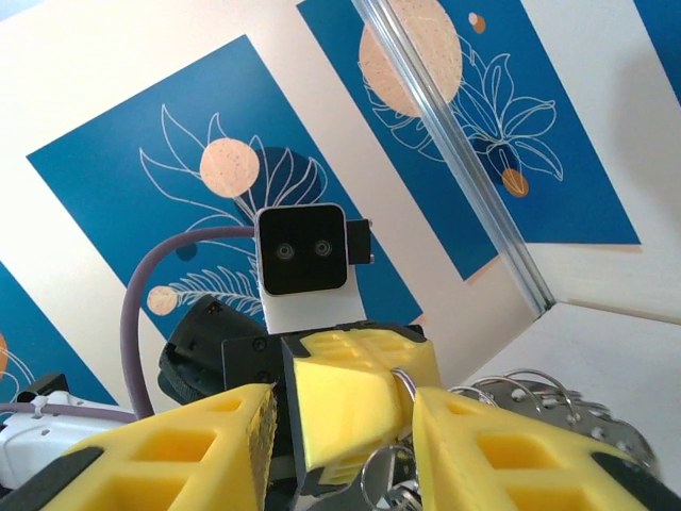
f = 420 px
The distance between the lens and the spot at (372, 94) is 788mm.
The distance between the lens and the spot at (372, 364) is 126mm.
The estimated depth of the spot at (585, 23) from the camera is 489mm.
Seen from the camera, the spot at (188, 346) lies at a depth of 249mm.
